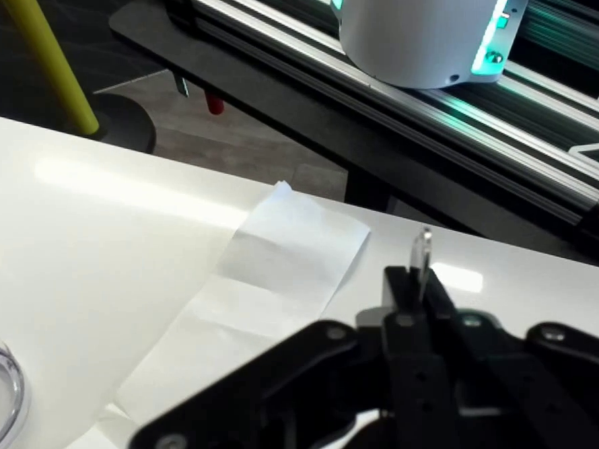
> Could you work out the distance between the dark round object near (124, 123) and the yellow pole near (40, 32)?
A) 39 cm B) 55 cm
A) 39 cm
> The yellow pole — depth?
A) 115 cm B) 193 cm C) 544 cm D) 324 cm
A) 115 cm
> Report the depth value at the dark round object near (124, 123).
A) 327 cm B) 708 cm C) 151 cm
C) 151 cm
